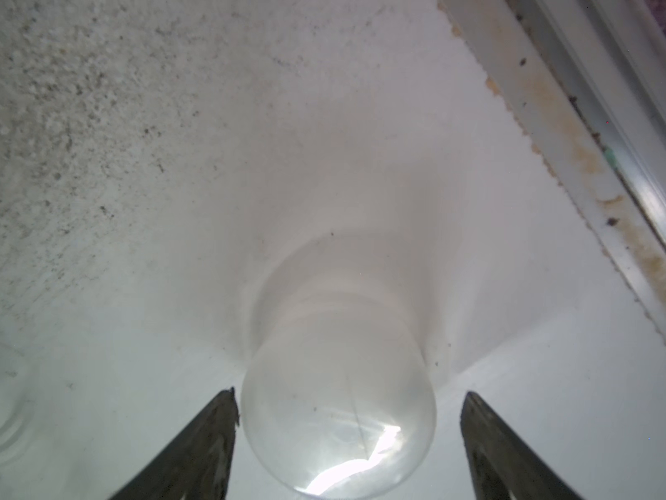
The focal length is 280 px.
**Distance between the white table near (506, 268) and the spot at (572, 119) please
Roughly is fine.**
The estimated distance from the spot at (572, 119) to the white table near (506, 268) is 6 cm.

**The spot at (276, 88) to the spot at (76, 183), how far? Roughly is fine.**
The segment joining the spot at (276, 88) and the spot at (76, 183) has a length of 8 cm.

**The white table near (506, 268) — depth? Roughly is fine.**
The camera is separated from the white table near (506, 268) by 10 cm.

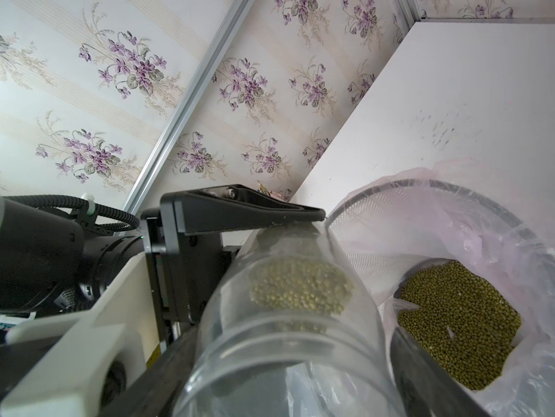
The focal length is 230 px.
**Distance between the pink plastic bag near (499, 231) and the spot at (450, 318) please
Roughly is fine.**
The estimated distance from the spot at (450, 318) to the pink plastic bag near (499, 231) is 26 cm.

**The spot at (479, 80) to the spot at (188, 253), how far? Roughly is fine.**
The segment joining the spot at (479, 80) and the spot at (188, 253) has a length of 63 cm.

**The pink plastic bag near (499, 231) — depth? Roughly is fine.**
The camera is separated from the pink plastic bag near (499, 231) by 17 cm.

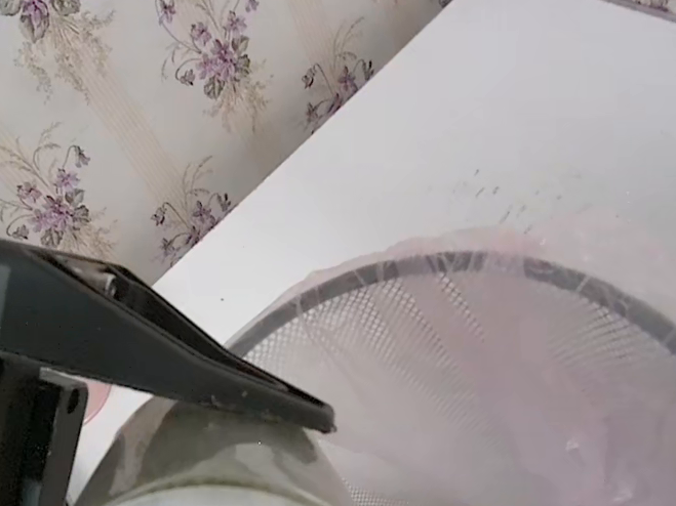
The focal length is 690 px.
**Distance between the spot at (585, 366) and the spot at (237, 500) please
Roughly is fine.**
The estimated distance from the spot at (237, 500) to the spot at (585, 366) is 23 cm.

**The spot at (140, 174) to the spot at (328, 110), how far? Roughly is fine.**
The segment joining the spot at (140, 174) and the spot at (328, 110) has a length of 25 cm.

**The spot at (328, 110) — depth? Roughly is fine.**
The camera is separated from the spot at (328, 110) by 89 cm.

